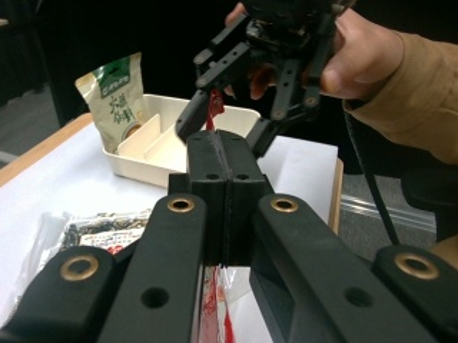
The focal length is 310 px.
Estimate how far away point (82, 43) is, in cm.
134.6
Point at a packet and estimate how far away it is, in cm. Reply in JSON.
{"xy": [109, 87], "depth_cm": 48.2}
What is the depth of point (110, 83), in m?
0.48
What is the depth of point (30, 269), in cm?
37.4
